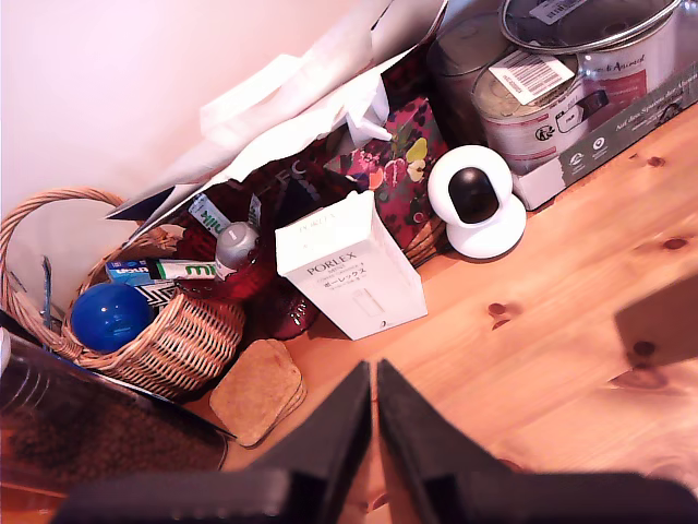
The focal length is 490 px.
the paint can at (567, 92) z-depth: 18.6 inches
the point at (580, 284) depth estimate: 18.3 inches
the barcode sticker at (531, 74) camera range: 19.1 inches
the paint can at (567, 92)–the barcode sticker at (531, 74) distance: 1.5 inches
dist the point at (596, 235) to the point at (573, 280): 2.2 inches
